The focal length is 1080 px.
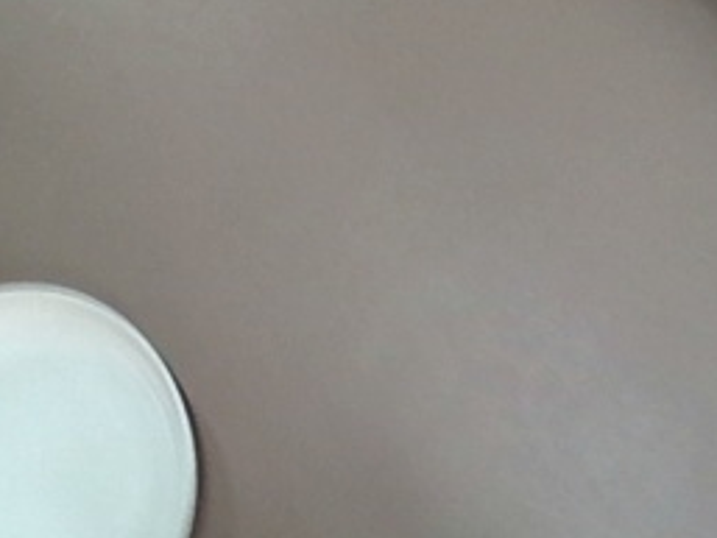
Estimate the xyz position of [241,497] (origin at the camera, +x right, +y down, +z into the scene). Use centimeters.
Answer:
(-5.8, 11.4, 53.9)

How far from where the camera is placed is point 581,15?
1.867 ft

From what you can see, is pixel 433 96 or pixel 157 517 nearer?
pixel 157 517

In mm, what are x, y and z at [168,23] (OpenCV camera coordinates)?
(-108, -139, 611)

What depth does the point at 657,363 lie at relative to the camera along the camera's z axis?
0.519 meters

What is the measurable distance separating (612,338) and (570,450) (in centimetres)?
5.8

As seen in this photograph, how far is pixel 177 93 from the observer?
1.967ft

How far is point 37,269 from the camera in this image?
1.928ft

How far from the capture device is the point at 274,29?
0.598 metres

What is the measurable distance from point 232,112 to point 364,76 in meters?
0.074

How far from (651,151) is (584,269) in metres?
0.070

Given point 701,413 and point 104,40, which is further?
point 104,40

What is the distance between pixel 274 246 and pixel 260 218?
0.058ft

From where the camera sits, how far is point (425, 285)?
0.548 meters

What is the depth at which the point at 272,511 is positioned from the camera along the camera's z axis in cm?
53.4

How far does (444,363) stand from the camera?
537 millimetres

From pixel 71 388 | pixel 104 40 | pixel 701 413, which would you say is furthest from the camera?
pixel 104 40

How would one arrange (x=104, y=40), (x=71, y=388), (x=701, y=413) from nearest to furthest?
(x=701, y=413)
(x=71, y=388)
(x=104, y=40)

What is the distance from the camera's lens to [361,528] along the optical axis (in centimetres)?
52.4

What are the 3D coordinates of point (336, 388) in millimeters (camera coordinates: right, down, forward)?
(-11, 60, 544)

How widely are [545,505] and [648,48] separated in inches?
9.43

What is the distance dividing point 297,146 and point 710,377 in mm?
241
